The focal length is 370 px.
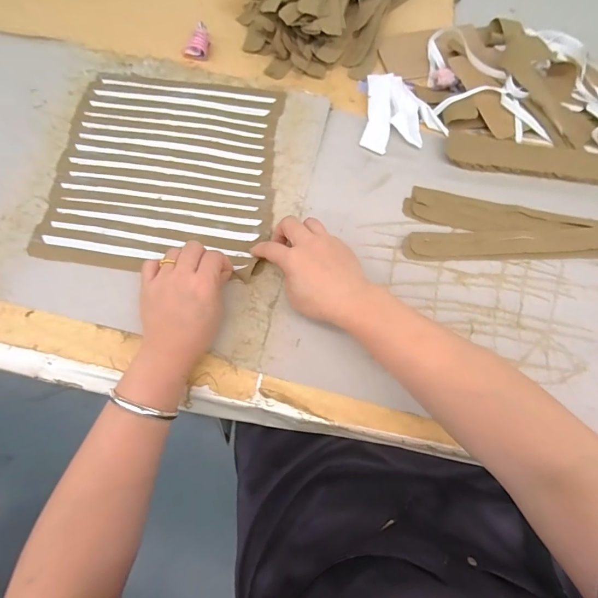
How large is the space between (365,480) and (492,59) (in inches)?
22.95

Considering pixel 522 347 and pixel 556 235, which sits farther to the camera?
pixel 556 235

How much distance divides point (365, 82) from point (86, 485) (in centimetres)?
55.4

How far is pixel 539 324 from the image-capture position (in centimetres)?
39.8

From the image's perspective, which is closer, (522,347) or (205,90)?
(522,347)

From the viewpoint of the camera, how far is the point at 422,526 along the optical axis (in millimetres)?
395

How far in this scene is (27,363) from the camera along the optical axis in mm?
371

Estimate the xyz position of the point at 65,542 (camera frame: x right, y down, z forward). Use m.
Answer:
(-0.161, 0.167, 0.253)

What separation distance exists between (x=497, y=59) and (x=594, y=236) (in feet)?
0.883

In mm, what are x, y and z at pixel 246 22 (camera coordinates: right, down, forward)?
(-76, -401, 535)

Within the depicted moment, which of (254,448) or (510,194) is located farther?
(254,448)

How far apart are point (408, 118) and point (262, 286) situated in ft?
0.967

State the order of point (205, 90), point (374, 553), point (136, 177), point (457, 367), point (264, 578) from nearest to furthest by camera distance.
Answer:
point (457, 367)
point (374, 553)
point (264, 578)
point (136, 177)
point (205, 90)

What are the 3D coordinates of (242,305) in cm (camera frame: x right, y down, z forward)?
(-6.1, 0.7, 39.9)

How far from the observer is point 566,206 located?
45.5 centimetres

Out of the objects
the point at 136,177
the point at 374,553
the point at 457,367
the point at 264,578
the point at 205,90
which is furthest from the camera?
the point at 205,90

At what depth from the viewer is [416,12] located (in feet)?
1.873

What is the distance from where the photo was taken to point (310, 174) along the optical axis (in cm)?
45.7

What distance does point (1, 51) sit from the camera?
0.512 m

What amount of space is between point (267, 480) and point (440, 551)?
211 millimetres

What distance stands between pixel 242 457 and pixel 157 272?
320 mm

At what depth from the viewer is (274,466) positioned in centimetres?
48.3

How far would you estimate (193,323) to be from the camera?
0.337 m
